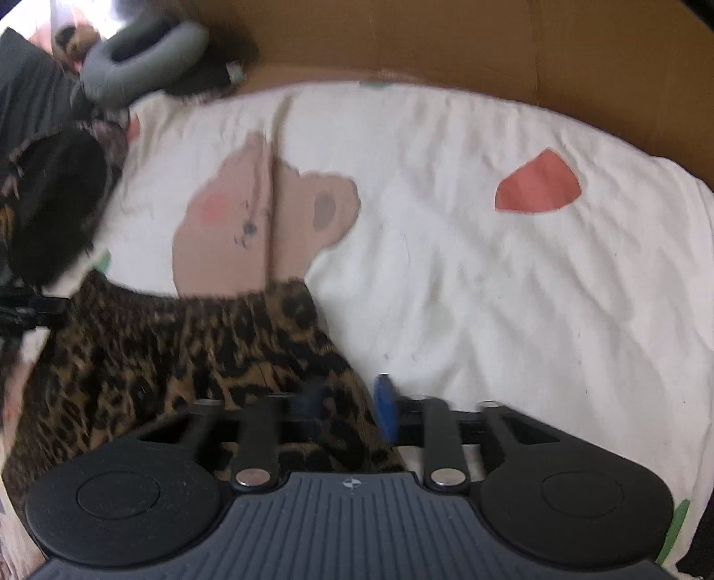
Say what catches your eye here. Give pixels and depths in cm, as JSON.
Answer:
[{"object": "leopard-print garment", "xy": [187, 352], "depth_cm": 17.8}, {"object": "bed sheet", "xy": [491, 290], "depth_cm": 18.0}]

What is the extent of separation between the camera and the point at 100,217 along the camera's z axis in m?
0.358

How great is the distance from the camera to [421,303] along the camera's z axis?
0.190 meters

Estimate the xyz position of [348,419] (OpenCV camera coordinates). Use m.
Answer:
(-0.003, 0.050, 0.136)

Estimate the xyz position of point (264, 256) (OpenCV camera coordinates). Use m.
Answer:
(-0.067, -0.034, 0.237)

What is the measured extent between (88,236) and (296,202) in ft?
1.158

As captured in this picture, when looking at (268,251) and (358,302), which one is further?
(268,251)

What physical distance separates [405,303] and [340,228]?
0.249ft

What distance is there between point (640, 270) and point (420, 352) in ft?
0.497

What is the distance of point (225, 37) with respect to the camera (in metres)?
0.441

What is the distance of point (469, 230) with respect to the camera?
20.1cm

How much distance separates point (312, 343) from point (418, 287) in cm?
7.5

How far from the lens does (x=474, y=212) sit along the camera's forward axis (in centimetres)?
20.5

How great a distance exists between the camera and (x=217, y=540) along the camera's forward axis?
40mm

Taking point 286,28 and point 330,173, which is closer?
point 330,173

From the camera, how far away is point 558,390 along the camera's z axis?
14.5 centimetres

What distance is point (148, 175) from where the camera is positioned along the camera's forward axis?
0.362 metres

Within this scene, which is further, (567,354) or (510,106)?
(510,106)
